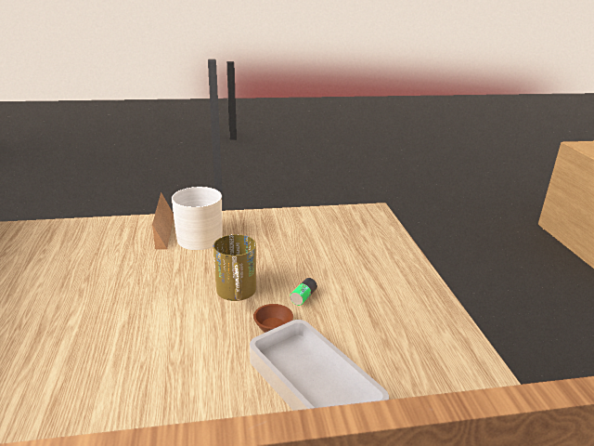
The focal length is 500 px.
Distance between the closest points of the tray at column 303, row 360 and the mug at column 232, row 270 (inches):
3.5
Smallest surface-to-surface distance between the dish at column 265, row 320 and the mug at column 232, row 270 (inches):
1.3
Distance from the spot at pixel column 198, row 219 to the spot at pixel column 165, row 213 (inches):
5.6
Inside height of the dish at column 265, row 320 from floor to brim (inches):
0.7
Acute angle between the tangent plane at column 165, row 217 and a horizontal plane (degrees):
68
